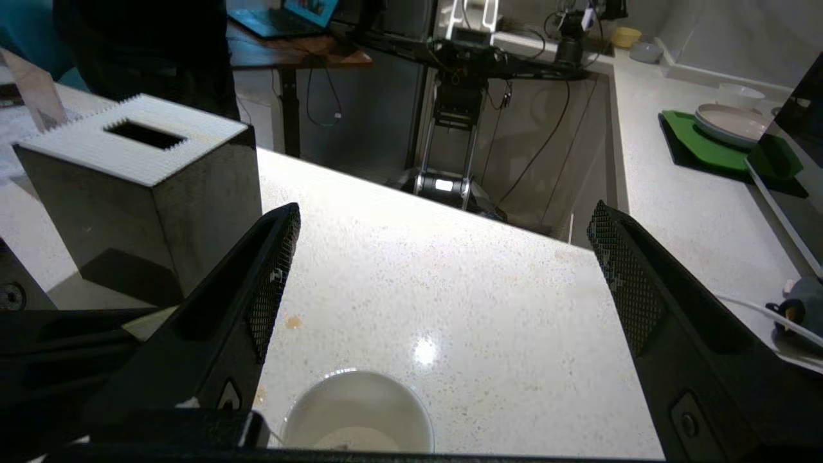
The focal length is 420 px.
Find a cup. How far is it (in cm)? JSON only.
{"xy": [357, 415], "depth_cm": 26.9}
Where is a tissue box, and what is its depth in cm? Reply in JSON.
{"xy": [141, 186], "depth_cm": 31.7}
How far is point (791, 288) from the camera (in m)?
0.520
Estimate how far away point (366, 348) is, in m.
0.405
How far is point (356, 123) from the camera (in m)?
1.939
